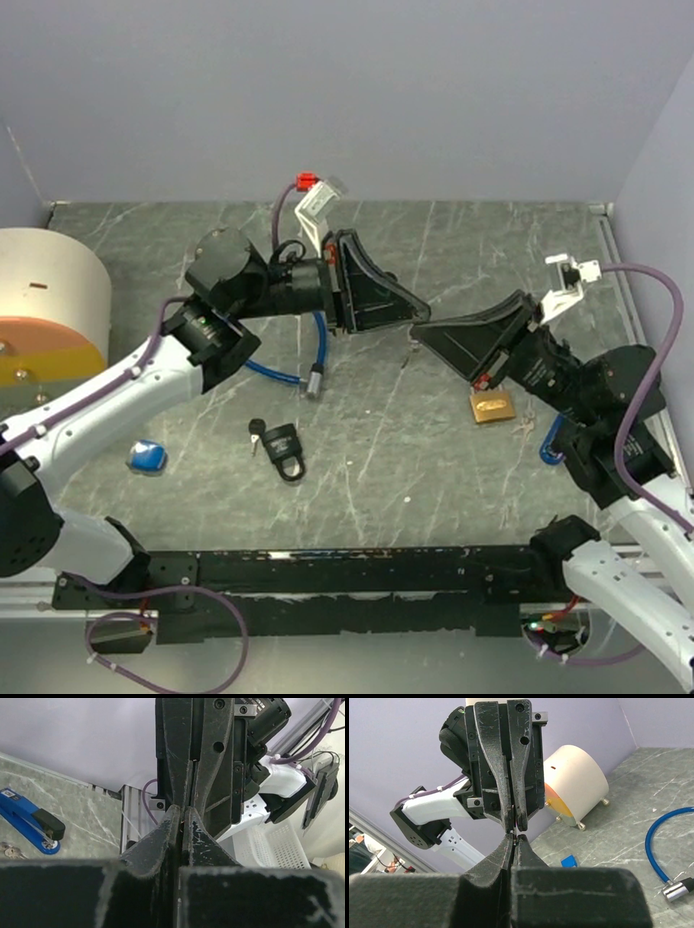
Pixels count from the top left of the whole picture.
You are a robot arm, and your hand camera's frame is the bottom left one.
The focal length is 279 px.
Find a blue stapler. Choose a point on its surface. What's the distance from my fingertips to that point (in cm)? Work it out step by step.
Where the fingertips would meet: pixel (184, 811), depth ≈ 14.9 cm
Blue stapler: pixel (27, 818), depth ≈ 49.9 cm
Ahead = object depth − fingertip depth = 49.9 − 14.9 = 35.0 cm
Right of the fingertips ≈ -30.0 cm
Down from the fingertips ≈ 5.5 cm
Straight-line distance = √(ahead² + right² + down²) = √(35.0² + (-30.0)² + 5.5²) = 46.4 cm
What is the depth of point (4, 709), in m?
0.59
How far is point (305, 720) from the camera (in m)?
0.72
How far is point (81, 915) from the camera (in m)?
0.03
